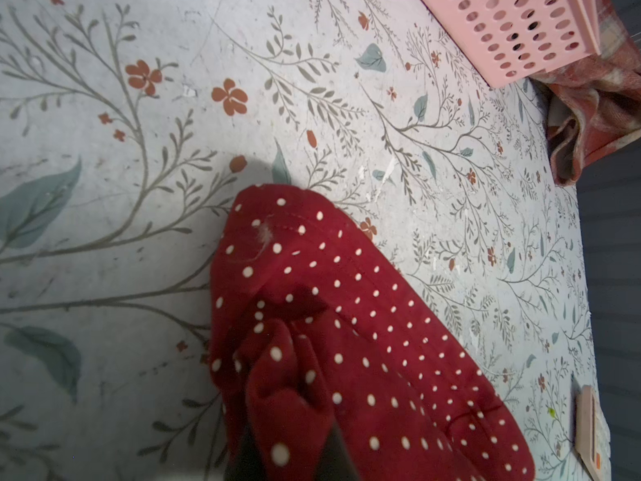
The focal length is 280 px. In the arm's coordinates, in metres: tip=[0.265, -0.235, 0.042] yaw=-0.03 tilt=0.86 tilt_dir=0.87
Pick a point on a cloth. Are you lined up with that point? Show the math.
Cloth: at (329, 348)
Spot straight below the gripper: (249, 370)
Error right in the image ≈ 0.021 m
Error up in the image ≈ 0.011 m
Image right, in the arm's axes = (cos(yaw), sin(yaw)) = (cos(-0.03), sin(-0.03)) = (1.000, -0.030)
Image up, in the arm's axes = (-sin(yaw), cos(yaw)) = (0.030, 1.000)
Move = error right × image right + error up × image up = 0.021 × (1.000, -0.030) + 0.011 × (0.030, 1.000) = (0.021, 0.010) m
New position = tip + move = (0.265, -0.235) + (0.021, 0.010) = (0.286, -0.225) m
Length of the move = √(0.021² + 0.010²) = 0.023 m
Lined up (within 0.02 m)? 0.023 ≥ 0.02, so no
